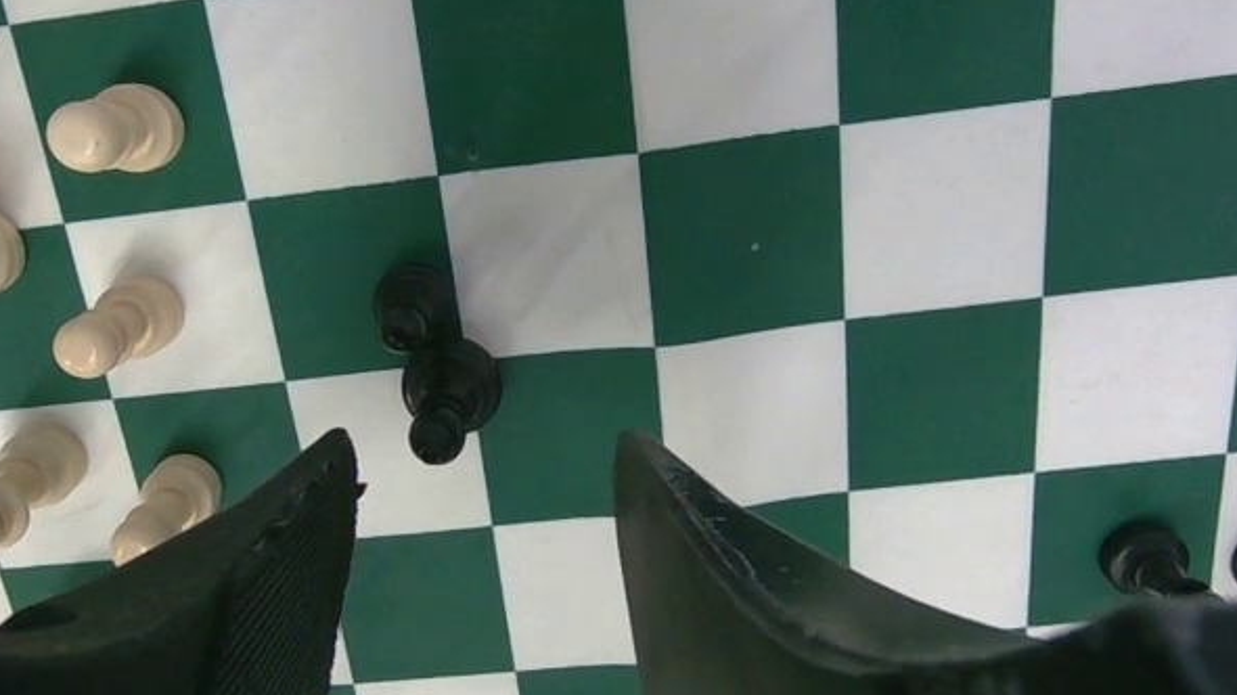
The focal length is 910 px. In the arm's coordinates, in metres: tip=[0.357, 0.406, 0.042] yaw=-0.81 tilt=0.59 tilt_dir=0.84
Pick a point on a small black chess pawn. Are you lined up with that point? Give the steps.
Small black chess pawn: at (1145, 557)
Where the gripper would land: (494, 401)
Gap right in the picture ≈ 0.130 m
Gap up in the picture ≈ -0.034 m
Picture right, in the arm's axes = (cos(yaw), sin(yaw)) = (cos(-0.81), sin(-0.81)) = (0.689, -0.724)
Picture up, in the arm's axes = (-sin(yaw), cos(yaw)) = (0.724, 0.689)
Move = gap right * picture right + gap up * picture up = 0.130 * (0.689, -0.724) + (-0.034) * (0.724, 0.689) = (0.065, -0.118) m
Target = tip + move = (0.357, 0.406) + (0.065, -0.118) = (0.422, 0.288) m
Length of the move = sqrt(0.065^2 + (-0.118)^2) = 0.135 m
Lined up (within 0.02 m)? 0.135 >= 0.02, so no
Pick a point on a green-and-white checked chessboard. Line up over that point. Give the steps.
Green-and-white checked chessboard: at (850, 116)
Where the gripper would land: (494, 401)
Gap right in the picture ≈ 0.065 m
Gap up in the picture ≈ 0.052 m
Picture right, in the arm's axes = (cos(yaw), sin(yaw)) = (cos(-0.81), sin(-0.81)) = (0.689, -0.724)
Picture up, in the arm's axes = (-sin(yaw), cos(yaw)) = (0.724, 0.689)
Move = gap right * picture right + gap up * picture up = 0.065 * (0.689, -0.724) + 0.052 * (0.724, 0.689) = (0.082, -0.011) m
Target = tip + move = (0.357, 0.406) + (0.082, -0.011) = (0.439, 0.395) m
Length of the move = sqrt(0.082^2 + (-0.011)^2) = 0.083 m
Lined up to begin with (within 0.02 m)? 0.083 >= 0.02, so no
